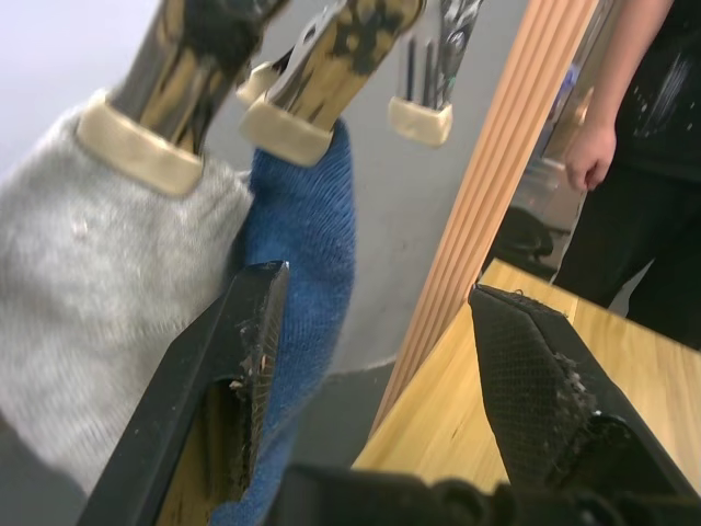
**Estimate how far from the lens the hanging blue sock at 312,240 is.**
10.9 centimeters.

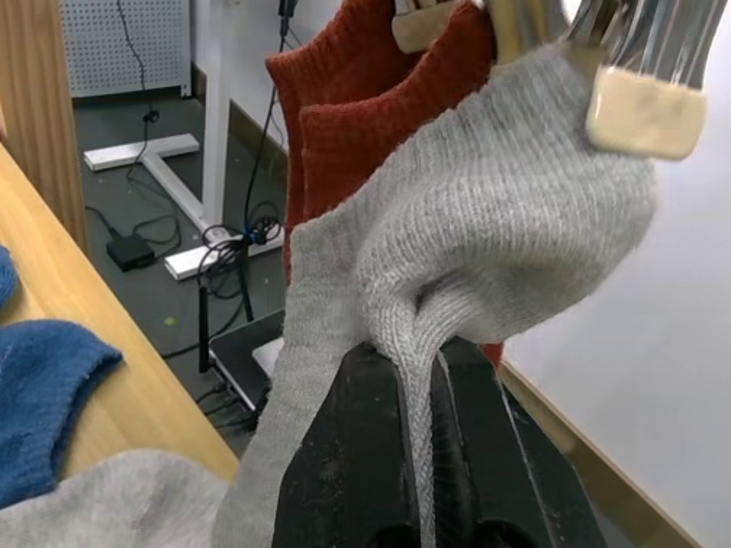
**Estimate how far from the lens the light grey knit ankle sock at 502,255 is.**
8.1 centimeters.

